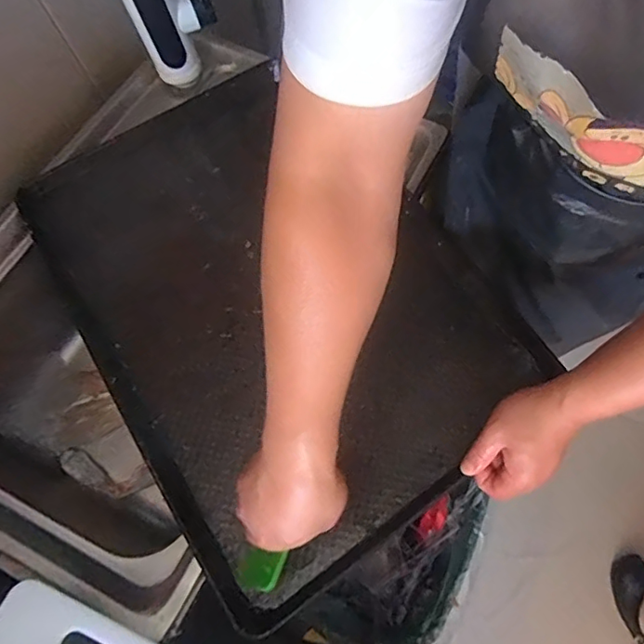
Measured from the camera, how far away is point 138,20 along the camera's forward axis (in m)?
0.67

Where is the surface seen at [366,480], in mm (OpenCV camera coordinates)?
(50, 163, 559)

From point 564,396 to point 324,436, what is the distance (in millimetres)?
220

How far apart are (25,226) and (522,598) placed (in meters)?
1.23

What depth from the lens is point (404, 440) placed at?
1.868 feet

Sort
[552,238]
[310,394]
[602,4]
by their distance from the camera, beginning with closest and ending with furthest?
1. [602,4]
2. [310,394]
3. [552,238]

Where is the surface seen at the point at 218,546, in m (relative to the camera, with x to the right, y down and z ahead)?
(-0.096, 0.217, 0.546)

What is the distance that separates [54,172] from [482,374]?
584mm

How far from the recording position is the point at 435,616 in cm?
79.1

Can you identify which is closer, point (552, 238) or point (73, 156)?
point (552, 238)

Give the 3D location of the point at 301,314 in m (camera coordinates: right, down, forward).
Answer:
(-0.012, -0.006, 0.366)

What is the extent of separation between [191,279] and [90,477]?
31.9 centimetres

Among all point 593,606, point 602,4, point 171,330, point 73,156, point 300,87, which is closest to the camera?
point 602,4

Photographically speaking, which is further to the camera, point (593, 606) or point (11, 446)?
point (593, 606)

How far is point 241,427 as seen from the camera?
596 millimetres

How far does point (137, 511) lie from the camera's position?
759 millimetres

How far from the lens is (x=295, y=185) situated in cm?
33.3

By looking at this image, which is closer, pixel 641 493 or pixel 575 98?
pixel 575 98

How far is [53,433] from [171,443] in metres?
0.26

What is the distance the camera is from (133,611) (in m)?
0.54

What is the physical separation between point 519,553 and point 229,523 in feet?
3.12

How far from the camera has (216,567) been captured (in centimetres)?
53.8

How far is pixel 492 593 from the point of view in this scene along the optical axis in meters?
1.22
